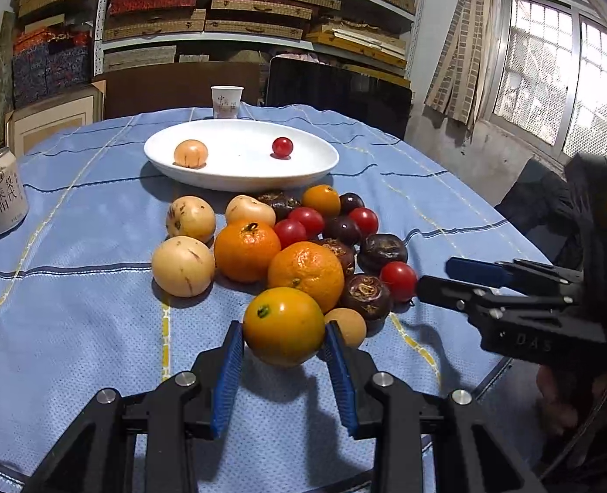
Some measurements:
farther of the spot at pixel <381, 96> and the spot at pixel <462, 235> = spot at pixel <381, 96>
farther of the spot at pixel <416, 95> and the spot at pixel <404, 322> = spot at pixel <416, 95>
farther of the spot at pixel <297, 280> and the spot at pixel <351, 477> = spot at pixel <297, 280>
the spot at pixel <148, 315> z distance from camera (inches) = 5.7
real distance the spot at pixel <381, 96> to the spot at pixel <297, 280> (inches) = 68.0
the spot at pixel <416, 95> → the spot at pixel <351, 477> length (inches) = 81.3
